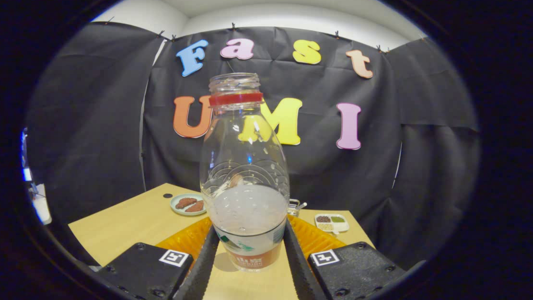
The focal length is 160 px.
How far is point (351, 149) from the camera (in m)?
0.767
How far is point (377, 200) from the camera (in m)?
0.739
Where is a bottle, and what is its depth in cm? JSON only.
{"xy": [242, 165], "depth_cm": 8.8}
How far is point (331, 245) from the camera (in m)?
0.081
